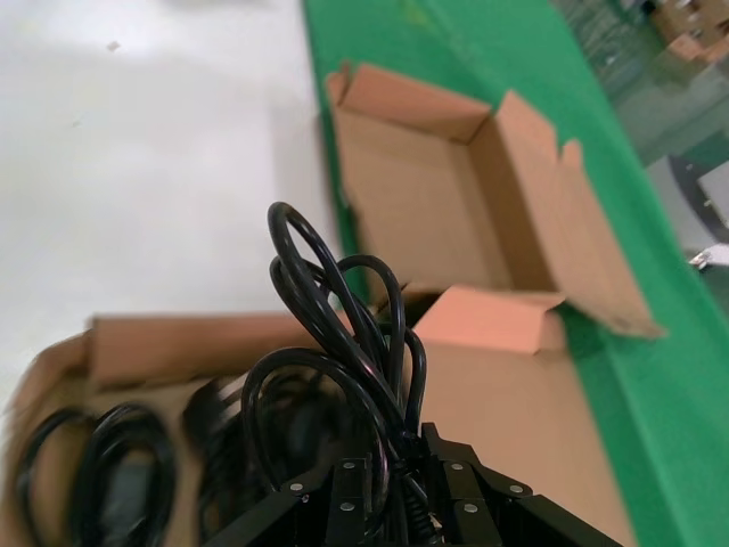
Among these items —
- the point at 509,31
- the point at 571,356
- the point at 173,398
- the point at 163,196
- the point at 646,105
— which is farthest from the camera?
the point at 646,105

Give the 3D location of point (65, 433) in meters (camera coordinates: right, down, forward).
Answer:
(-0.160, 0.084, 0.234)

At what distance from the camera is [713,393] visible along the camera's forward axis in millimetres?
526

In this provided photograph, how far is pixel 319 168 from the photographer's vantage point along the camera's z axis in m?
0.432

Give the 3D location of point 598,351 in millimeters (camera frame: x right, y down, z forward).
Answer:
(237, 77, 455)

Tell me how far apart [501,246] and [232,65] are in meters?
0.337

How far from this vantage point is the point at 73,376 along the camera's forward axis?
25.3 cm

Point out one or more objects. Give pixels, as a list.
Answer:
- coiled cord (343,331)

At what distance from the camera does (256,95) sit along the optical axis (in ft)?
1.446

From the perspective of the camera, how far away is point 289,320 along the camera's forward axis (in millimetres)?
280

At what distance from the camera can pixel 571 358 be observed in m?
0.459

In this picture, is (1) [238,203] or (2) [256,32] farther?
(2) [256,32]

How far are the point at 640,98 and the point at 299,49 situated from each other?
357.0 cm

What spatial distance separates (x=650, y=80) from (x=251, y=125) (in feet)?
13.406

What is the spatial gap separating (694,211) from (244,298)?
7.423 ft

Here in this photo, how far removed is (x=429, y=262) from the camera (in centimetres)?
43.3

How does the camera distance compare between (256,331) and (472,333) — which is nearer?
(256,331)

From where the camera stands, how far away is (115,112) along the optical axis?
0.364m
